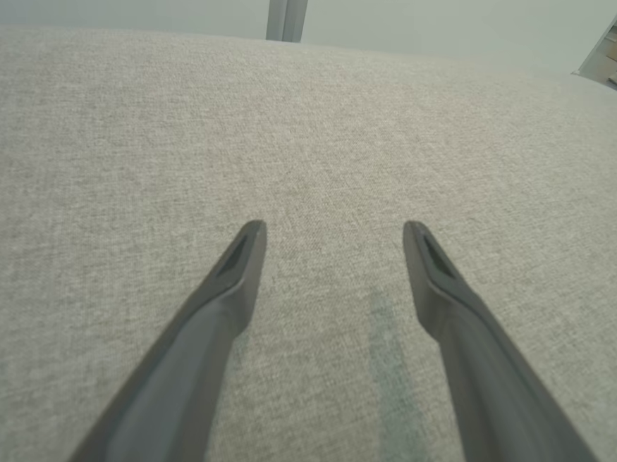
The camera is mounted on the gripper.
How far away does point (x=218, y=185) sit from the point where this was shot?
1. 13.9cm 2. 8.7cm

1.

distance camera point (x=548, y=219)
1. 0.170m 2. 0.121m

1.

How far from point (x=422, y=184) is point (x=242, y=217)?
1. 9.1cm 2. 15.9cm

1.

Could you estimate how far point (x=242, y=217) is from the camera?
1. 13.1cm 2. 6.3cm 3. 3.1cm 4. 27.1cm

1.

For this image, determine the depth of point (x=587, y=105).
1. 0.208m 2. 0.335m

2.

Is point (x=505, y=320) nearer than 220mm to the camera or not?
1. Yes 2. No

1.

